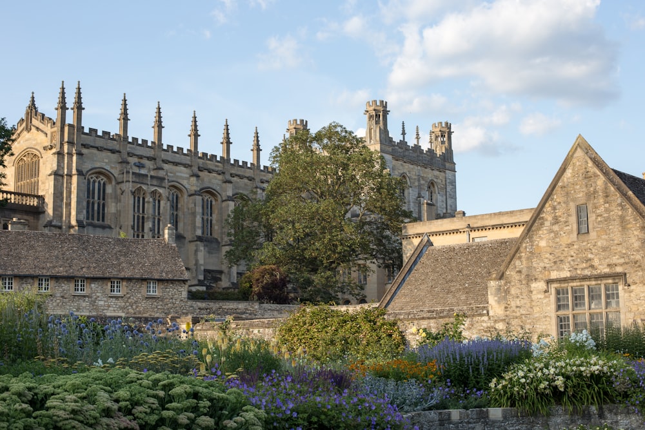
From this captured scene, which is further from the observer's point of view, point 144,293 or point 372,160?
point 372,160

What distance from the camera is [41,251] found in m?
40.3

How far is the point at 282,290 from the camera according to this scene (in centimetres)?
5088

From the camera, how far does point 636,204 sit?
64.9ft

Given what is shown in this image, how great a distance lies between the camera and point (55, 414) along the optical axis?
936 cm

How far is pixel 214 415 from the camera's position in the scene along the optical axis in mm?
10797

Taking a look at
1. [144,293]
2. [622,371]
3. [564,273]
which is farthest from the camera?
[144,293]

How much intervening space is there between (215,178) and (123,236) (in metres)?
22.4

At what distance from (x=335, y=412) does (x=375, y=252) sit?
1698 inches

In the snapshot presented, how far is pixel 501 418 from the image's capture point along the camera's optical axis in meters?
14.4

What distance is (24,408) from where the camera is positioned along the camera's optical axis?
365 inches

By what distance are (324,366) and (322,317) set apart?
24.5 ft

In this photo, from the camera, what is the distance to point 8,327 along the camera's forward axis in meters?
15.0

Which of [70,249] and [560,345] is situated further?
[70,249]

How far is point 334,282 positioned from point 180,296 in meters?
11.5

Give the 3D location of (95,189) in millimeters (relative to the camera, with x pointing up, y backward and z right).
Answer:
(1975, -66000, -17359)

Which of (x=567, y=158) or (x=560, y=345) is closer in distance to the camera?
(x=560, y=345)

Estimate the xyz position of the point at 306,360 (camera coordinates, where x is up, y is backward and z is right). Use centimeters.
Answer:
(-290, -1714, -31)

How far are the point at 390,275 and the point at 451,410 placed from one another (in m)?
44.0

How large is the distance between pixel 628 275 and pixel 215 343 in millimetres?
9674

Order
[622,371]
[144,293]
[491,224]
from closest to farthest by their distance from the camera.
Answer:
1. [622,371]
2. [144,293]
3. [491,224]

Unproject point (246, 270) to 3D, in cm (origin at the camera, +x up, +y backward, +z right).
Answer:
(-440, -6844, -602)

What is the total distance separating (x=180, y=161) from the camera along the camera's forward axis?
73.5m
